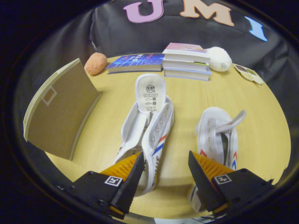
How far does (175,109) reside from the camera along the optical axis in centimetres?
25.5

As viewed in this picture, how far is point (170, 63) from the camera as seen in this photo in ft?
1.07

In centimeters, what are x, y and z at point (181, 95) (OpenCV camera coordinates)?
(9.2, -5.9, 28.8)

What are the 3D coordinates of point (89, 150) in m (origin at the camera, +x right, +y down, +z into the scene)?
(-0.157, 0.106, 0.209)

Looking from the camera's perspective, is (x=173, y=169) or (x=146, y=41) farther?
(x=146, y=41)

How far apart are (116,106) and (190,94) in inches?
8.77

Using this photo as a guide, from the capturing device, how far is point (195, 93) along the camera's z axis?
287mm

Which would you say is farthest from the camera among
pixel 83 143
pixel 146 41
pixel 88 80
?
pixel 146 41

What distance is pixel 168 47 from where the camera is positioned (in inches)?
13.79

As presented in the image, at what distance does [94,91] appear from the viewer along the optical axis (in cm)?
31.3

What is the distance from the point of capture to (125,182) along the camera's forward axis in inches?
2.69

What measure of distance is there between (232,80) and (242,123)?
0.826 ft

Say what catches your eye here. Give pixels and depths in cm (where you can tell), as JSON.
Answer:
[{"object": "white fluffy ball", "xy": [219, 59], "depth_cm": 29.0}, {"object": "small card", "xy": [249, 74], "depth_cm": 31.3}, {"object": "orange ball", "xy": [95, 63], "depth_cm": 43.7}, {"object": "flat blue book", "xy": [136, 62], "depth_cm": 40.4}, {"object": "round wooden table", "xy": [190, 102], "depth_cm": 26.5}, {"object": "storage box", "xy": [59, 108]}]

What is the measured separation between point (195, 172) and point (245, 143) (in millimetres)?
190

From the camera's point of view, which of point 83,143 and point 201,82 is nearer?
point 83,143

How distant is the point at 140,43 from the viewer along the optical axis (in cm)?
60.2

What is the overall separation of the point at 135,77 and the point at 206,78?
274 mm

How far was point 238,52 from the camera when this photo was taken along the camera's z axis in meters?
0.38
